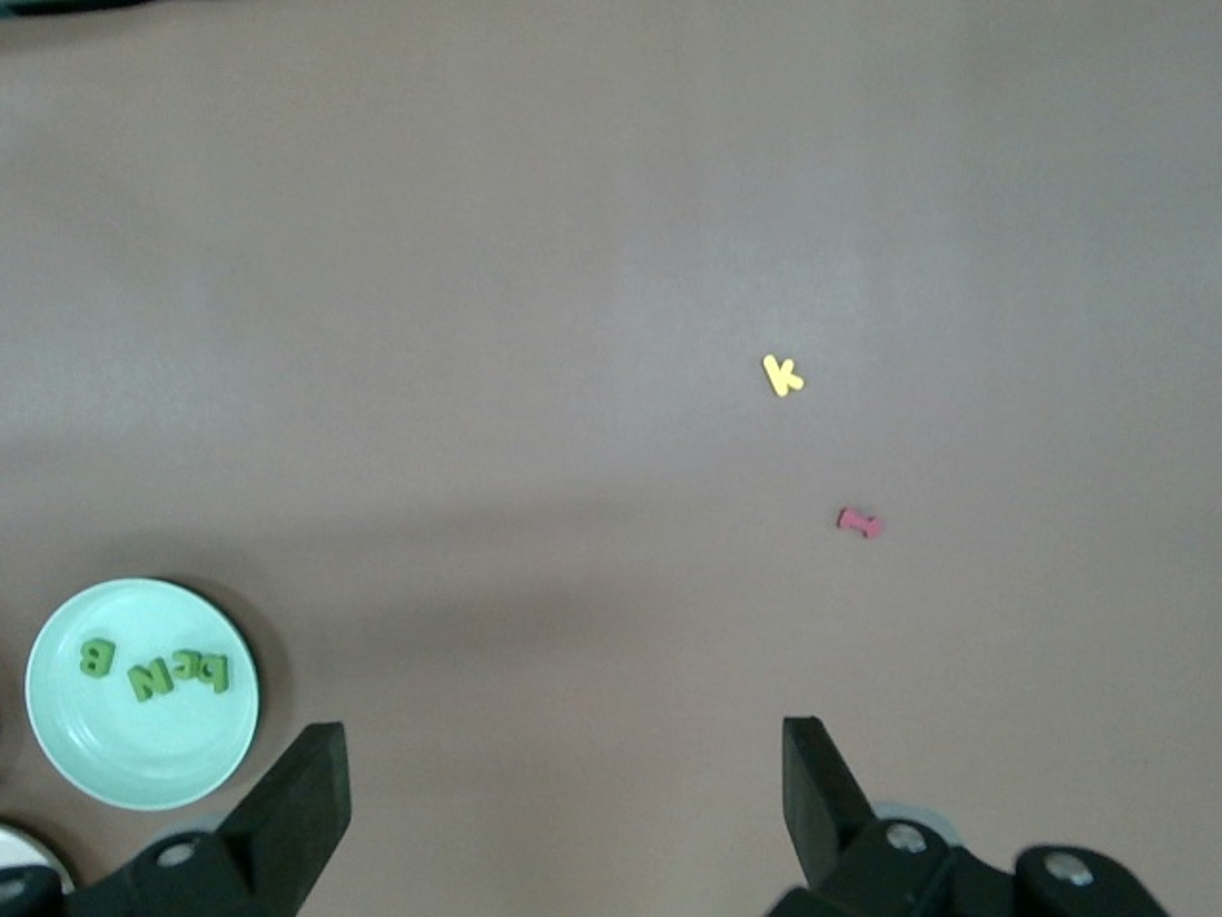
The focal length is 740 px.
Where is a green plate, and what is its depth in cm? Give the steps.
Position in the image: (134, 755)
Opposite edges: (143, 579), (143, 810)
Size in pixels = 810 - 579 = 231 px
Physical size ≈ 20.0 cm
Distance from the camera = focal length · physical size / size in pixels = 740 · 20.0 / 231 = 64.1 cm
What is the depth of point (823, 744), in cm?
13.4
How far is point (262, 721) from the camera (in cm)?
64.0
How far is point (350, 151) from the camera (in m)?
0.60
